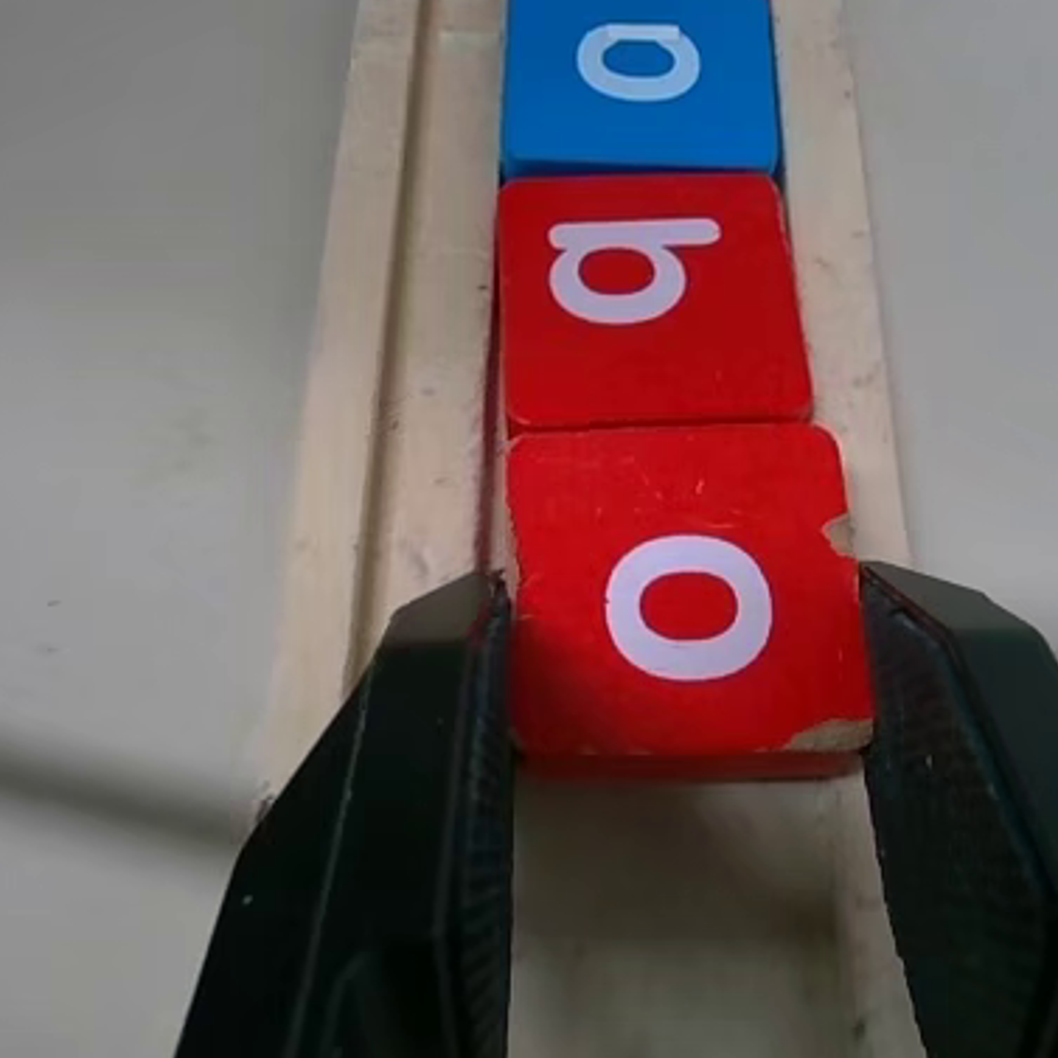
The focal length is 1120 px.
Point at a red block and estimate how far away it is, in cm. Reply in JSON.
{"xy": [649, 287], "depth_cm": 11.1}
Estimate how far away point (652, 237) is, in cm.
11.3
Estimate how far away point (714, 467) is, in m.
0.10
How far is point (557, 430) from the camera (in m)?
0.10
